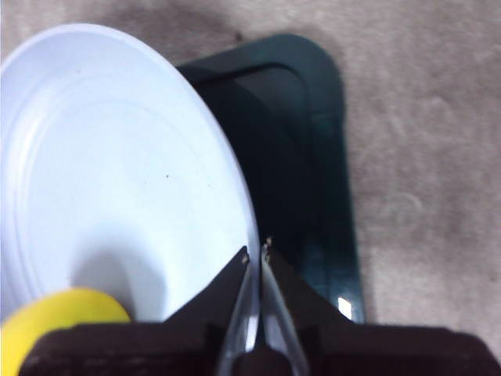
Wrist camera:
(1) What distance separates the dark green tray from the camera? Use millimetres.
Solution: 149 mm
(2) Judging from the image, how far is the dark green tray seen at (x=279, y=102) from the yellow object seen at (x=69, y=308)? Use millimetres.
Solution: 130 mm
